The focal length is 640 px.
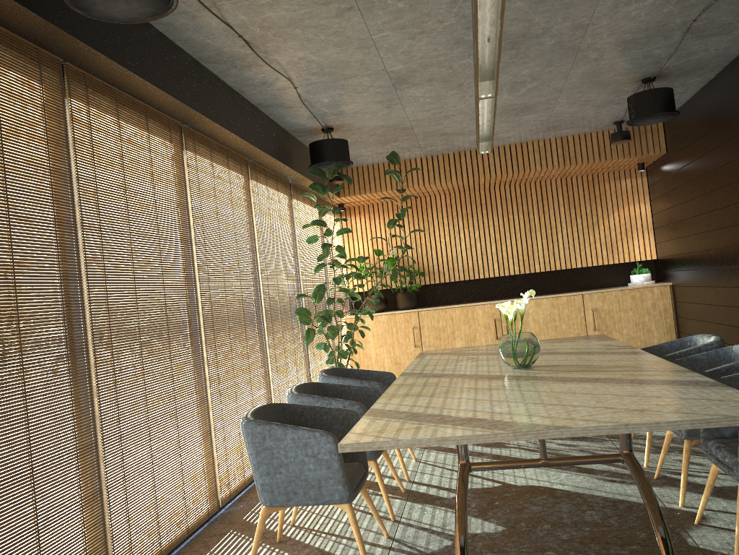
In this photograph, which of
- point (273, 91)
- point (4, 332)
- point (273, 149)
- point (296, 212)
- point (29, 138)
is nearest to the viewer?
point (4, 332)

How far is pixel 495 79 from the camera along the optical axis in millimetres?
4229

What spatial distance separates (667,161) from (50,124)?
7.94 meters

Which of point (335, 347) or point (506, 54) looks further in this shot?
point (335, 347)

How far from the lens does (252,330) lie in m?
6.12

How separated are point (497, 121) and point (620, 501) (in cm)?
488

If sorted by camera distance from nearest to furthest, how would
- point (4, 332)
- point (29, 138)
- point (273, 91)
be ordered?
point (4, 332) → point (29, 138) → point (273, 91)

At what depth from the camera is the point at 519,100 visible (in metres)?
7.00

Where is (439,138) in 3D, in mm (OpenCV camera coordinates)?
(908, -1811, 8344)

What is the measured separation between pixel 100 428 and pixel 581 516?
300cm

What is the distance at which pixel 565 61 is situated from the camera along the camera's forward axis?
19.3ft

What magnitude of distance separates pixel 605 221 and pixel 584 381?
6.95 meters

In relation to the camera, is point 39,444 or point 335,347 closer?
point 39,444

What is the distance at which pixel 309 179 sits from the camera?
797 cm

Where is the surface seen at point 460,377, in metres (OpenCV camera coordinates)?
(0.62, 0.69, 4.41)

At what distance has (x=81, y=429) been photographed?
3.43m

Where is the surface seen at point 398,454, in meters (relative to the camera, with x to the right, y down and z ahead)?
(0.24, 1.48, 5.36)

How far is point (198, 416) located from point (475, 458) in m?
2.50

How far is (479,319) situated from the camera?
973 cm

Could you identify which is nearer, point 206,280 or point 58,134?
point 58,134

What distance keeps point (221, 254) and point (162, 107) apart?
1419 millimetres

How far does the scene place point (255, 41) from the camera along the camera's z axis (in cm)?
468

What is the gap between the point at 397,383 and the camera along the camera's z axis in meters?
4.46
